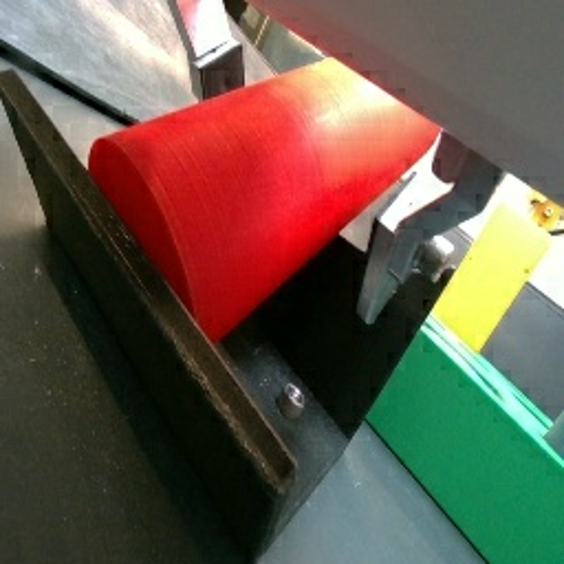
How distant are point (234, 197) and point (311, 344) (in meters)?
0.076

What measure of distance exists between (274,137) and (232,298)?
0.041 meters

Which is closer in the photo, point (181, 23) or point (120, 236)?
point (120, 236)

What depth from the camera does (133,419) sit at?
3.73 inches

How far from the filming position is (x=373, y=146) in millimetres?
137

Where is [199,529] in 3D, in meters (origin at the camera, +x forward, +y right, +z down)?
(0.084, -0.019, 0.046)

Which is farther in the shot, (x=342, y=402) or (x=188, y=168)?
(x=342, y=402)

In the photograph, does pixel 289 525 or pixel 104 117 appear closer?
pixel 289 525

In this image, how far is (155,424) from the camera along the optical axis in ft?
0.323

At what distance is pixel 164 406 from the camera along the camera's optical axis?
0.307 feet

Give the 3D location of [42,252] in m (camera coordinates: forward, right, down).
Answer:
(0.121, -0.082, -0.008)

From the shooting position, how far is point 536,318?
47.2cm

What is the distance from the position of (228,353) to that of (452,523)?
133 millimetres

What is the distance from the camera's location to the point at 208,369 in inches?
2.84

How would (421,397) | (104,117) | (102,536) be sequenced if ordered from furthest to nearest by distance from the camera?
(104,117), (421,397), (102,536)

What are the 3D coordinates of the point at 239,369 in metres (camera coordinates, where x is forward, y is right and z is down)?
(0.131, -0.014, 0.025)

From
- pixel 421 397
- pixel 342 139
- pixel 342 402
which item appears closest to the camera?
pixel 342 139

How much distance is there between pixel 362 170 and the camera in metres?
0.134

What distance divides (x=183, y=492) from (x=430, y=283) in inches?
4.09

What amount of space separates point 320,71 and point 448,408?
137 mm

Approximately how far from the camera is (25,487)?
67 millimetres

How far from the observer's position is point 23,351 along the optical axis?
0.290 feet

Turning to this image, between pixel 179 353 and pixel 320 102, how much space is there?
8.9 cm
